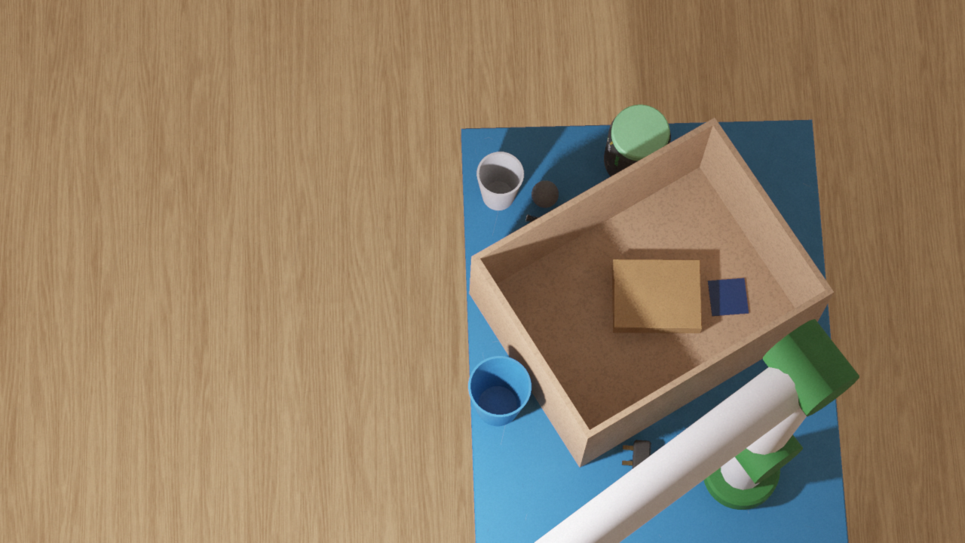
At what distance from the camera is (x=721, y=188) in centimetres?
336.7

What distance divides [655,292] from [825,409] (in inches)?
11.52

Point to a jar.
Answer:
(635,136)

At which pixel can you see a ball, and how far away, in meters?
[545,194], 3.354 meters

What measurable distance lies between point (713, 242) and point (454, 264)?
810 mm

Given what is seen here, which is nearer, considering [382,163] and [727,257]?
[727,257]

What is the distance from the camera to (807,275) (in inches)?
126.64

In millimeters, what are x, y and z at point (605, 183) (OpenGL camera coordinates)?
(171, 122, -3221)

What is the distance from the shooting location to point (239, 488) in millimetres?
3953

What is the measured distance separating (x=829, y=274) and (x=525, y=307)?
94.0 cm

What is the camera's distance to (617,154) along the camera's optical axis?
3.309 meters

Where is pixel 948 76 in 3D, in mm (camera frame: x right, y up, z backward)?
(849, 355, -4219)

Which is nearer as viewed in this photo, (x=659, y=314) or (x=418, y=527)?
(x=659, y=314)

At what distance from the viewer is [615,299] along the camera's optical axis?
3315mm

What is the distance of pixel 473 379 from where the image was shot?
3.211m

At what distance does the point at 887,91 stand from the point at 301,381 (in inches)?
46.65

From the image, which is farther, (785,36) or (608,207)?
(785,36)

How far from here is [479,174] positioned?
330.9 cm

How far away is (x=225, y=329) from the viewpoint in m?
4.040
